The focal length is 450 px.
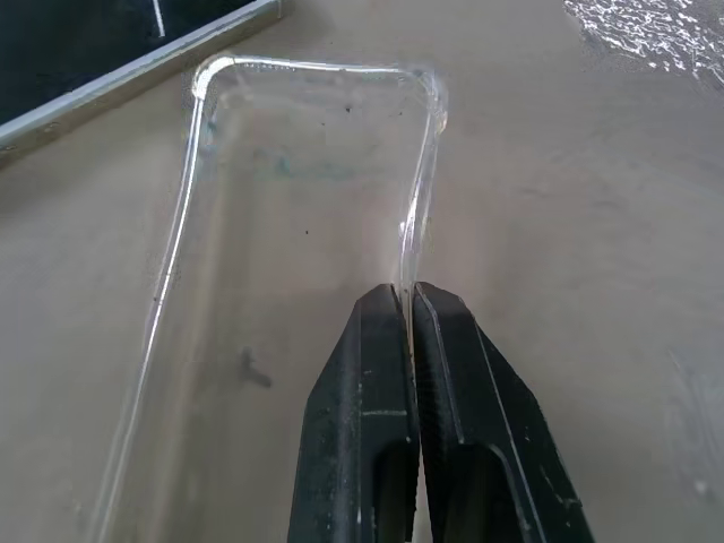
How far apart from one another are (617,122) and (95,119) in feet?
0.51

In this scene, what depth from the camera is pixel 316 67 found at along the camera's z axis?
0.423 feet

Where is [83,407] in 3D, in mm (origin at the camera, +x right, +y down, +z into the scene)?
(-55, 27, 87)

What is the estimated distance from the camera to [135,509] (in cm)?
8.3

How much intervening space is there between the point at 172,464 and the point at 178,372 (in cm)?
1.8

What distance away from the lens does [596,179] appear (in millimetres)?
136

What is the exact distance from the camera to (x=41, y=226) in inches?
3.84

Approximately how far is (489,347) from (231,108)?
92 millimetres

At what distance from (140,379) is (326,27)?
0.366 ft

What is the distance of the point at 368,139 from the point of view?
0.406 ft

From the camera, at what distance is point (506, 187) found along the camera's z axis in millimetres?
127

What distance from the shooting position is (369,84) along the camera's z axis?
0.13 meters

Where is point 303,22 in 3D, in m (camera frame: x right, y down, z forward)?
(-0.017, -0.076, 0.134)

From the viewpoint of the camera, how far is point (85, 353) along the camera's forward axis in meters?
0.09

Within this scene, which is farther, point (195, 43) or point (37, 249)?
point (195, 43)

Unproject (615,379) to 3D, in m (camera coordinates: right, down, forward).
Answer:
(0.065, 0.027, 0.113)

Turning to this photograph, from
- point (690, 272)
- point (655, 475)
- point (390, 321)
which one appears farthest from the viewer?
point (690, 272)

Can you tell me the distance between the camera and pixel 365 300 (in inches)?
3.78

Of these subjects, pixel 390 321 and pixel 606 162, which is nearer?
pixel 390 321

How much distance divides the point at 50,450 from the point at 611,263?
0.463ft

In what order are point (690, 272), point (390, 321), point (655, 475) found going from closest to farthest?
1. point (390, 321)
2. point (655, 475)
3. point (690, 272)

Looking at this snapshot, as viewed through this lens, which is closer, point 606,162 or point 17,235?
point 17,235

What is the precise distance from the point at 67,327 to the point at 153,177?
0.04 meters
